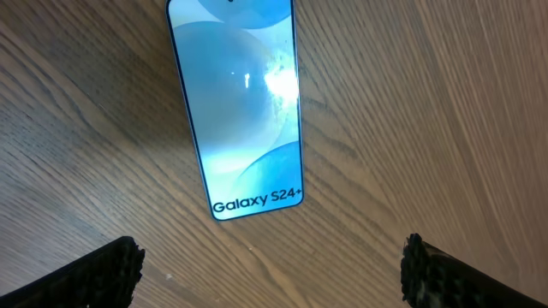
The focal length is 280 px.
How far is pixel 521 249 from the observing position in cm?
34.7

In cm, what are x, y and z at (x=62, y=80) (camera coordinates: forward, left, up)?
(16.4, 12.6, 4.4)

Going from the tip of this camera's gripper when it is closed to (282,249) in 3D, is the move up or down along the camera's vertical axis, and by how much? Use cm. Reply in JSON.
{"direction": "down", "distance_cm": 5.3}

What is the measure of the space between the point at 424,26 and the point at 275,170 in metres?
0.153

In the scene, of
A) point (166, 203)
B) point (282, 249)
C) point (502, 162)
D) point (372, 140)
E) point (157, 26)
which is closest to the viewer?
point (157, 26)

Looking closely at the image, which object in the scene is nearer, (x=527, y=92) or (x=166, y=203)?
(x=166, y=203)

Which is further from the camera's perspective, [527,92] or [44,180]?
[527,92]

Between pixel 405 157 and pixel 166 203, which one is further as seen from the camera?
pixel 405 157

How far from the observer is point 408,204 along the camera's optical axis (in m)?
0.270

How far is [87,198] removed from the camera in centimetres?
19.5

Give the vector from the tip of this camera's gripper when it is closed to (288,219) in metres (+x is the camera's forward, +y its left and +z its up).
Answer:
(0.148, -0.013, -0.023)

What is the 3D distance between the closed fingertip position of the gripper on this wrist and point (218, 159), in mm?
113

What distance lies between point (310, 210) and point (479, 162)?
17.6 cm

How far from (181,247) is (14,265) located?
11.7cm

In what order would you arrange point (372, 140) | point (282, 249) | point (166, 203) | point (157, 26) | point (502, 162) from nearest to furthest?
1. point (157, 26)
2. point (166, 203)
3. point (372, 140)
4. point (282, 249)
5. point (502, 162)

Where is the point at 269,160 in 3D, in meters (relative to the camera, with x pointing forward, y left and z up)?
(0.206, 0.004, -0.004)

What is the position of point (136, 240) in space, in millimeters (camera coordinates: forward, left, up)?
(217, 109, -68)

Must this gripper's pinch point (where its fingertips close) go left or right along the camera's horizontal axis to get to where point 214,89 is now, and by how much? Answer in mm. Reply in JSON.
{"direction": "left", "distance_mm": 38}

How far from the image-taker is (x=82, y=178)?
0.189 meters

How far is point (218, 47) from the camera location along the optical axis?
0.169 meters

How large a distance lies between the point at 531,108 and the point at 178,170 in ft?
1.051

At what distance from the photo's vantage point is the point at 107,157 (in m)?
0.187

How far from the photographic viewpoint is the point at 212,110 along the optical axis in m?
0.183

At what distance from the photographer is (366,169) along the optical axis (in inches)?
9.50

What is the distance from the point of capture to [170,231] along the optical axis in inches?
8.68

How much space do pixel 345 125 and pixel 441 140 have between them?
99 mm

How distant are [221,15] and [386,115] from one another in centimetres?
14.6
